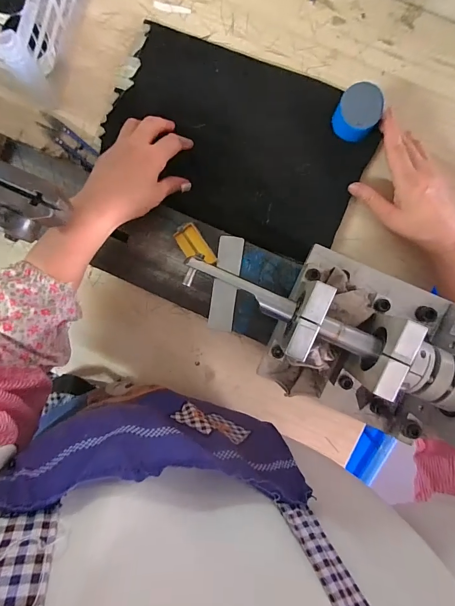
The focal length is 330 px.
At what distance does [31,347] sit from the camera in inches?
11.84

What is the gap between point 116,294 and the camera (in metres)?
0.434

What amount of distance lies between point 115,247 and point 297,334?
25.2cm

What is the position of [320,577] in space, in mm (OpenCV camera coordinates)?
(57, 168, 201)

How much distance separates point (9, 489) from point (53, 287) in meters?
0.176

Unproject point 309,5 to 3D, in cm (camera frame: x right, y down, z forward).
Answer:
(9.9, -36.1, 39.9)

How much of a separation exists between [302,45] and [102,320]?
0.428m

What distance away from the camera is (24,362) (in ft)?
0.993

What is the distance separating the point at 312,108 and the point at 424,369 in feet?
1.089

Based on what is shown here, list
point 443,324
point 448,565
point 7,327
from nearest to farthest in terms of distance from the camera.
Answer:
point 448,565, point 7,327, point 443,324

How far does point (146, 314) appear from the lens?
0.436 metres

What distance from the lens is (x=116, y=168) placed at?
333mm

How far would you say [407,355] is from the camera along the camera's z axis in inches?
9.23

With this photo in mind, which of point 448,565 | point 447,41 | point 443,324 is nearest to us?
point 448,565

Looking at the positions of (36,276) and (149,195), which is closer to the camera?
(36,276)

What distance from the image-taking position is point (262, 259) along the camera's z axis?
378 millimetres

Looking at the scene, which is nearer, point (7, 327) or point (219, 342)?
point (7, 327)

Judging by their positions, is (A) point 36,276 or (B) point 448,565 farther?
(A) point 36,276

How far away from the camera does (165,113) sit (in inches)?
16.18

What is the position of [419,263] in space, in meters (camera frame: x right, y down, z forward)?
(0.231, -0.047, 0.395)

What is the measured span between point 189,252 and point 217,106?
19.5 centimetres

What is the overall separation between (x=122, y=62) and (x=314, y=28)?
0.787ft

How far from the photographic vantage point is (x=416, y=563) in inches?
8.46
